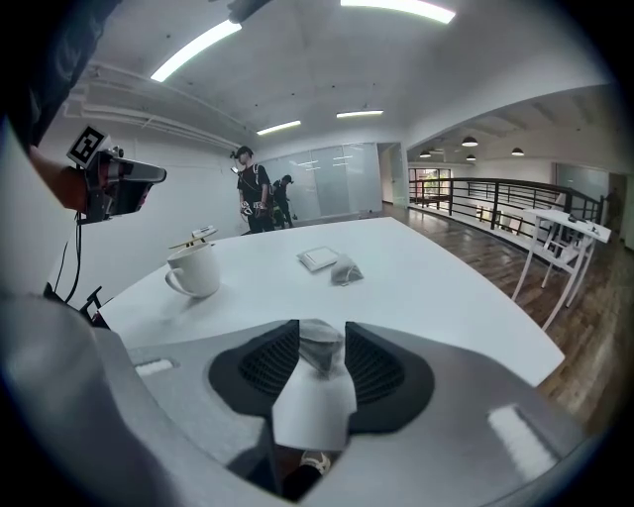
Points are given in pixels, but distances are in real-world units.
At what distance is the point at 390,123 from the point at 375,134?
64.1 centimetres

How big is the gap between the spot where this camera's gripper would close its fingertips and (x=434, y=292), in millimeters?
165

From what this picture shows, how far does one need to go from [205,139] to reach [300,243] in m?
3.828

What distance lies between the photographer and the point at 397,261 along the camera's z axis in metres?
0.253

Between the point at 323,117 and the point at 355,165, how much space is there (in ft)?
5.937

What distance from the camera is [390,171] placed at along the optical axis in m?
4.807

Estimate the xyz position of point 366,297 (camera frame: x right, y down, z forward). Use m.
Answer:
(0.056, 0.057, 0.189)

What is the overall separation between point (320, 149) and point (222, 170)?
285.6cm

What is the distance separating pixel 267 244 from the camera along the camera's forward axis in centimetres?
46.4

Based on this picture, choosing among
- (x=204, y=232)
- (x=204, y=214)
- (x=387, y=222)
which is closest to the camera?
(x=387, y=222)

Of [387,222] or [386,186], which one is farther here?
[386,186]

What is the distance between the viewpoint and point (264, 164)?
14.058 ft

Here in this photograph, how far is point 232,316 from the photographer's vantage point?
186 mm

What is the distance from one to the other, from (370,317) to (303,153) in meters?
5.090

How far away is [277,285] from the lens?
0.243 metres

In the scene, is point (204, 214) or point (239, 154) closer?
point (239, 154)

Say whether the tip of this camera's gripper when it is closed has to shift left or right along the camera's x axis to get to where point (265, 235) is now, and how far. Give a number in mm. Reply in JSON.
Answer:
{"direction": "left", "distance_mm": 218}

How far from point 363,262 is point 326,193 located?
4.667 metres

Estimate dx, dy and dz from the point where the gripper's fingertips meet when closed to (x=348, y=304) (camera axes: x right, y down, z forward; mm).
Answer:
(39, 11, 77)

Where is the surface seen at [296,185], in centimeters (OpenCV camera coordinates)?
(-81.9, -213.9, 449.5)

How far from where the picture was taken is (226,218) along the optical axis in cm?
347.1

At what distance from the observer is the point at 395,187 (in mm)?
4743

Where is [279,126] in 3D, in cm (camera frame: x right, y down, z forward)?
(-103.3, -306.9, 294.6)

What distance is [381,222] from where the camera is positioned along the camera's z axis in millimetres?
483

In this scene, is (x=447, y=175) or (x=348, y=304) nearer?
(x=348, y=304)

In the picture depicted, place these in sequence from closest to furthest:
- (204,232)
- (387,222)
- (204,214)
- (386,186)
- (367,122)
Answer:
1. (387,222)
2. (204,232)
3. (204,214)
4. (367,122)
5. (386,186)
